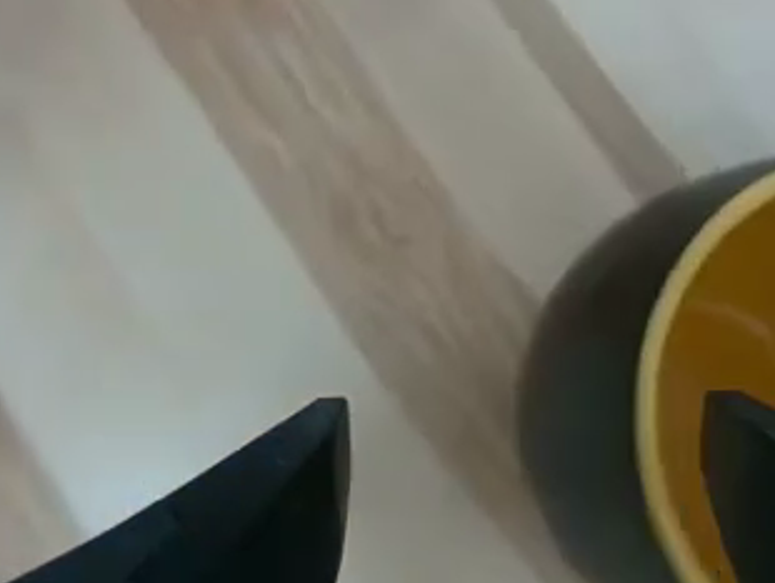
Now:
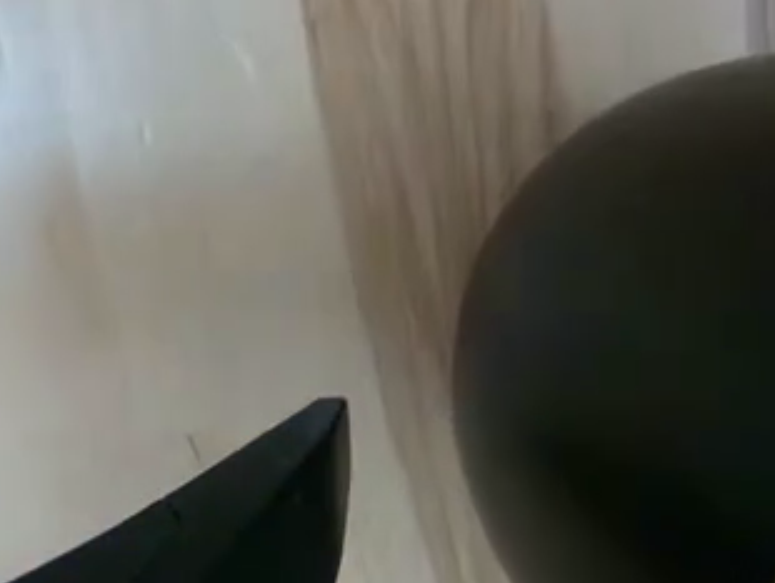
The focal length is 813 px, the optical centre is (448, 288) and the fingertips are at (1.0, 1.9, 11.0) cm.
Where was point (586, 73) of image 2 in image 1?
[530, 269]
